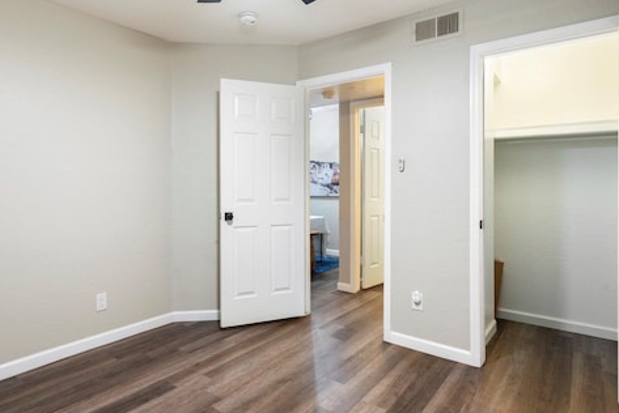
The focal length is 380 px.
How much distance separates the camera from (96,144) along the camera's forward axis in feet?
9.25

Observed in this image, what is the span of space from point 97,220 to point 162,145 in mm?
876

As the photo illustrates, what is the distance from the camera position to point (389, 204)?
3.18 metres

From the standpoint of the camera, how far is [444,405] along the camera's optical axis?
7.70 ft

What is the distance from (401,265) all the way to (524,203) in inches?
55.9

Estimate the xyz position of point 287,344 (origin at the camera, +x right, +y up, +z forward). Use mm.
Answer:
(-192, -1074, 3087)

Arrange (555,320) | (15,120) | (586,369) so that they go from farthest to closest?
(555,320) → (586,369) → (15,120)

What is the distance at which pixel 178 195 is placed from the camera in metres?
3.44

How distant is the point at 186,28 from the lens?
301 cm

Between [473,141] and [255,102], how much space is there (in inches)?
70.2

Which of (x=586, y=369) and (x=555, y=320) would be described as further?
(x=555, y=320)

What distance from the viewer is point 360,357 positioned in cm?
292

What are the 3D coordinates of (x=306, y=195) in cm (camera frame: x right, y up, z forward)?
(-4, 11, 369)

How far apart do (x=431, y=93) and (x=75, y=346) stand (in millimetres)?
3247

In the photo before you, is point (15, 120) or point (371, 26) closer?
point (15, 120)

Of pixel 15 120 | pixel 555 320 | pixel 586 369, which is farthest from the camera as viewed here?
pixel 555 320

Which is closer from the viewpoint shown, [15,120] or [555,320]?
[15,120]

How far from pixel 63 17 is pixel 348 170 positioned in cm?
317

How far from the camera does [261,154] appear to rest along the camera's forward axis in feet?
11.2

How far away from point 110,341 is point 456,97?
3.22 m

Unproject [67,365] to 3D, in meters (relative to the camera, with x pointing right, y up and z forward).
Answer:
(-1.70, -1.11, 2.60)

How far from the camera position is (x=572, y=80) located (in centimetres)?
340

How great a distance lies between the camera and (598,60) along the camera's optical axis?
10.9 feet
